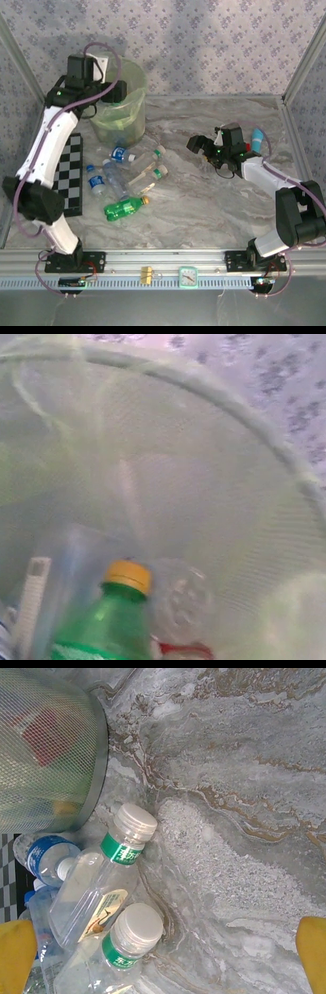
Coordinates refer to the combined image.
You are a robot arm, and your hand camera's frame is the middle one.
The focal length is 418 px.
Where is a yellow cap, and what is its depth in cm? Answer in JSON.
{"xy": [128, 577], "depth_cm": 26.3}
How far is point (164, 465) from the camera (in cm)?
26.1
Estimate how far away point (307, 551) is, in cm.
18.6
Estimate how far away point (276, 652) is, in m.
0.173
